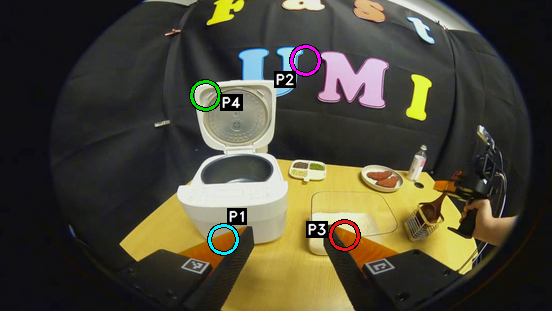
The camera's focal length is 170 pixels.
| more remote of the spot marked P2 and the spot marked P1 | spot marked P2 |
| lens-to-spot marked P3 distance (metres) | 0.114 |
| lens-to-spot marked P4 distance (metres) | 0.402 |
